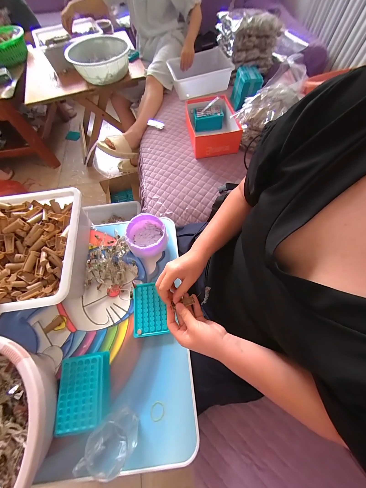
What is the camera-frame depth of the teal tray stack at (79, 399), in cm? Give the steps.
Edge pixels: (83, 355), (80, 433)
True span parallel to the image plane ≈ 17.3 cm
Span in pixels = √((83 − 80)² + (433 − 355)²) = 78 px
Focal length ≈ 170 px
Distance = focal length × true span ÷ span in pixels = 170 × 17.3 ÷ 78 = 37.7 cm
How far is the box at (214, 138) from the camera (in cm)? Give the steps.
Edge pixels: (208, 96), (218, 156)
True span parallel to the image plane ≈ 27.7 cm
Span in pixels = √((218 − 208)² + (156 − 96)²) = 61 px
Distance = focal length × true span ÷ span in pixels = 170 × 27.7 ÷ 61 = 77.2 cm
